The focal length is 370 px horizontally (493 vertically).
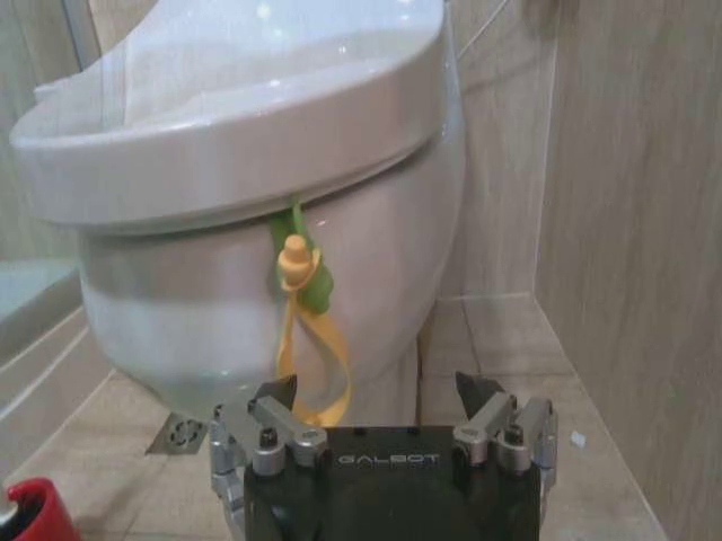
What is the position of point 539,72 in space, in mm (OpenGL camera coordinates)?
(385, 333, -798)

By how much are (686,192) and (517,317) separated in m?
0.464

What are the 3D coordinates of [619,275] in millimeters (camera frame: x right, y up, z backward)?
(403, 0, -572)

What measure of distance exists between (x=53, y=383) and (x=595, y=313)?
3.325 ft

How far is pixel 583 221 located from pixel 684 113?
0.859ft

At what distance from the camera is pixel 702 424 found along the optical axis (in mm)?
417

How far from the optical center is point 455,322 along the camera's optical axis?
886 millimetres

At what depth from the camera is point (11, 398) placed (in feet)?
2.082

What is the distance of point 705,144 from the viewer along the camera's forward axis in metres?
0.407

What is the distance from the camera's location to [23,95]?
743mm

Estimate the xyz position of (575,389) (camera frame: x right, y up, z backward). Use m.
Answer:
(0.400, -0.162, -0.685)

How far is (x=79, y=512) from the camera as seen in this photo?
0.587 meters

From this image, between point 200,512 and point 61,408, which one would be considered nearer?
point 200,512

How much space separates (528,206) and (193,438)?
0.820m

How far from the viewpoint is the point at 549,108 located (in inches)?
32.01

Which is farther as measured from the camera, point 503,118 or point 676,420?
point 503,118

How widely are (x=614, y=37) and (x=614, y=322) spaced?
0.341 metres

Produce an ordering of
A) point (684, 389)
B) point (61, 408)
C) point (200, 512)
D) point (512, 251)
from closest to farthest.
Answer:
point (684, 389), point (200, 512), point (61, 408), point (512, 251)

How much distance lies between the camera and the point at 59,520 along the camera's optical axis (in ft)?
1.627

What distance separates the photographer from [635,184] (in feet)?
1.740

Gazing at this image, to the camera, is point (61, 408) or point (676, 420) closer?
point (676, 420)

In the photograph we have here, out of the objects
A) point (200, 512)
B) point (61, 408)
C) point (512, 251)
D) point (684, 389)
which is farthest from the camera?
point (512, 251)

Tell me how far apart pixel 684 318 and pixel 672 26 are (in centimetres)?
27.2
